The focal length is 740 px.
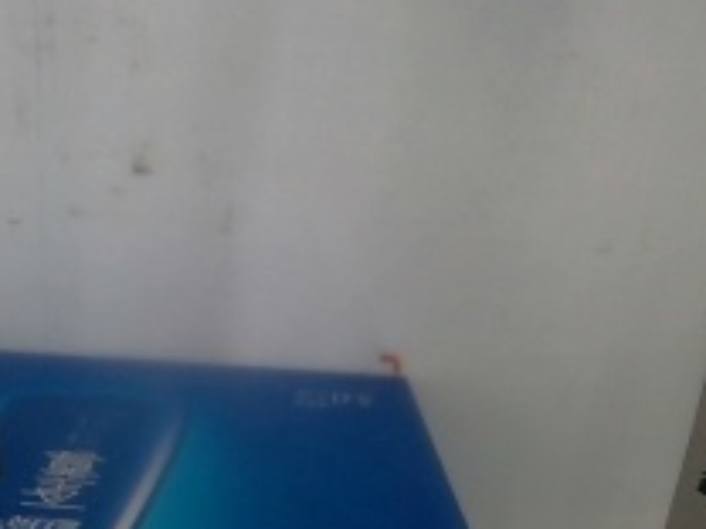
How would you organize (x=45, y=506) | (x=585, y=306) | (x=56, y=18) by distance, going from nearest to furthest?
(x=45, y=506), (x=56, y=18), (x=585, y=306)

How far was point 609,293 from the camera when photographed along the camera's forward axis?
0.33 metres

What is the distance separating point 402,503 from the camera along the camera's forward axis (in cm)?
22.8

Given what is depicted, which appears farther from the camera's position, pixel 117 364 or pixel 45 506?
pixel 117 364

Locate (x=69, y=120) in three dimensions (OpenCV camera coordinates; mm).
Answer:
(-113, -57, 286)

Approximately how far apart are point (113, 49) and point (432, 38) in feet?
0.41

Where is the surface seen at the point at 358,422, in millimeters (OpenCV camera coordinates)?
(1, 60, 280)

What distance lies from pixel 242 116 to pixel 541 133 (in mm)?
121

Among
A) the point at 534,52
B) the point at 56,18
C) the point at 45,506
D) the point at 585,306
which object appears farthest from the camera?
the point at 585,306

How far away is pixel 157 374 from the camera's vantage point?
30.2 centimetres

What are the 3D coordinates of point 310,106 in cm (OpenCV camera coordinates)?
(-1.8, -6.2, 29.7)

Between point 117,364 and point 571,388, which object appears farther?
point 571,388

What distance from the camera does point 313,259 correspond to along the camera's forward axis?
12.32 inches

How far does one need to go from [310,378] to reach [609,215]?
5.66 inches

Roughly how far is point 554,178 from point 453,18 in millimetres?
77

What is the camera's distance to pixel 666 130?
317mm

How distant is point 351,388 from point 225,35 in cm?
15.1

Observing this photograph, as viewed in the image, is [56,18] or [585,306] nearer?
[56,18]

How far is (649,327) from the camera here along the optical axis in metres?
0.34

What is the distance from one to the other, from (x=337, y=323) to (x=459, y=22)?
0.430ft

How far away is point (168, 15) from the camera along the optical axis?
11.07 inches

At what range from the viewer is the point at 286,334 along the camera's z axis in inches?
12.61

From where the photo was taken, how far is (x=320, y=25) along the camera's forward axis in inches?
11.39
